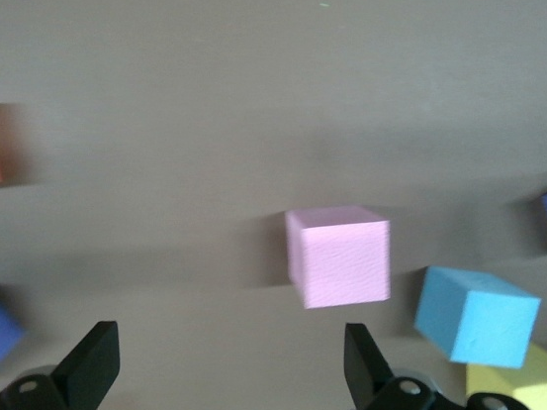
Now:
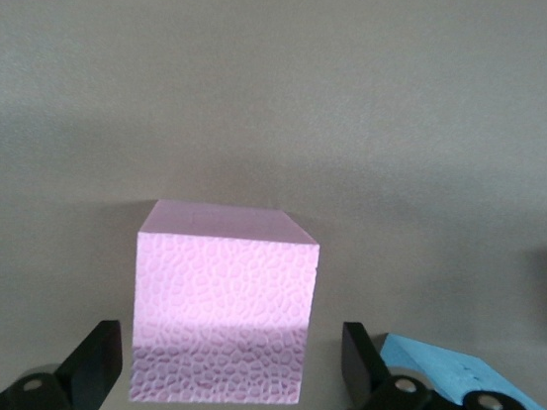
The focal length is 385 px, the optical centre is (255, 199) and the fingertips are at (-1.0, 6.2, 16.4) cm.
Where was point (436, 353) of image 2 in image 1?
[461, 272]
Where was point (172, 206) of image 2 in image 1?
[300, 212]
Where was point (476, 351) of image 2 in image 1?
[486, 269]
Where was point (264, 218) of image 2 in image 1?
[350, 211]
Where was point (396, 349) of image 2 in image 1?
[435, 274]
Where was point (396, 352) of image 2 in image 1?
[435, 276]
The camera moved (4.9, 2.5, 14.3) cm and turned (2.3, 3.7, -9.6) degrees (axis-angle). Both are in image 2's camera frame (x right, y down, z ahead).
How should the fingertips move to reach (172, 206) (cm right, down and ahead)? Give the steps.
In image 1: (300, 212)
Lens distortion: small
Without the rotation = (300, 212) rotated by (-2.3, -3.7, 9.6) degrees = (271, 233)
Parallax in x = 271 - 172 = 99 px
Pixels from centre = 271 - 255 = 16 px
Depth = (focal length × move right - pixels from centre × move ahead) / parallax = (385 × 4.9 - 16 × 14.3) / 99 = (1886.5 - 228.8) / 99 = 1657.7 / 99 = 16.7 cm
Right of the camera = (x - centre x) × depth / focal length = (172 - 255) × 16.7 / 385 = -3.6 cm
Down from the camera = (y - centre y) × depth / focal length = (206 - 199) × 16.7 / 385 = 0.3 cm
Offset = (right, down, depth) - fingertips = (-3.6, 0.3, 16.7) - (-1.0, 6.2, 16.4) = (-2.6, -5.9, 0.3) cm
Between the fingers? no
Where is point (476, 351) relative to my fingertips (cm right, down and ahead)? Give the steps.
In image 1: (486, 269)
Lens distortion: small
Without the rotation = (486, 269) rotated by (-2.3, -3.7, 9.6) degrees = (440, 317)
Parallax in x = 440 - 476 = -36 px
Pixels from centre = 440 - 255 = 185 px
Depth = (focal length × move right - pixels from centre × move ahead) / parallax = (385 × 4.9 - 185 × 14.3) / (-36) = (1886.5 - 2645.5) / (-36) = -759 / (-36) = 21.1 cm
Right of the camera ≈ 12.3 cm
Down from the camera ≈ 8.4 cm
Offset = (right, down, depth) - fingertips = (12.3, 8.4, 21.1) - (-1.0, 6.2, 16.4) = (13.3, 2.2, 4.7) cm
Between the fingers? no
